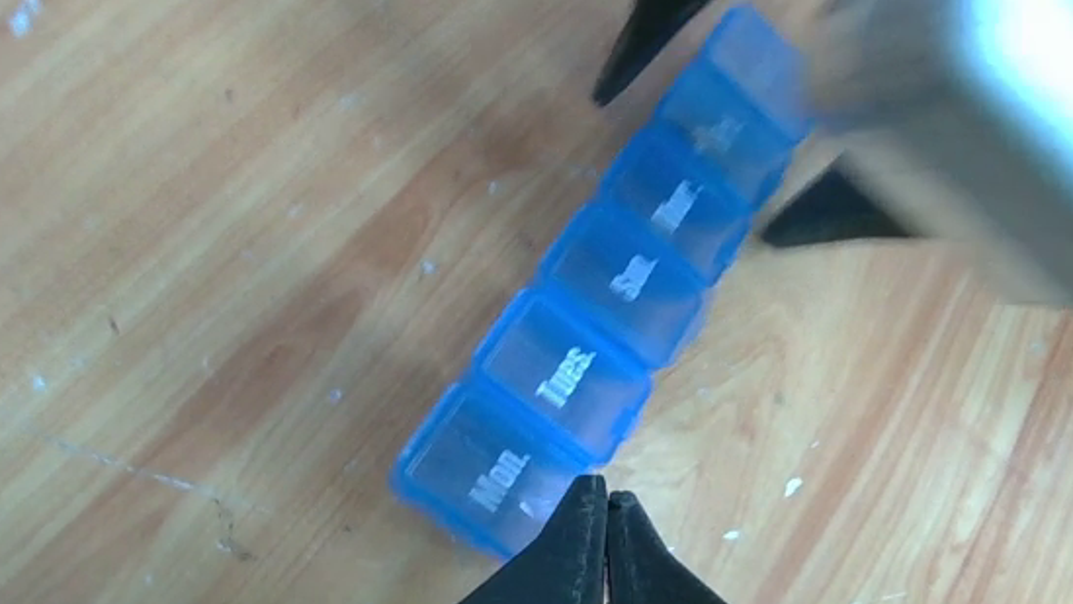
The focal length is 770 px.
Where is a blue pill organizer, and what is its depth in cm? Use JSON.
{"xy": [550, 397], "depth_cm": 17.2}
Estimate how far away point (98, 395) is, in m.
0.155
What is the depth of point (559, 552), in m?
0.104
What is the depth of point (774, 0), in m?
0.257
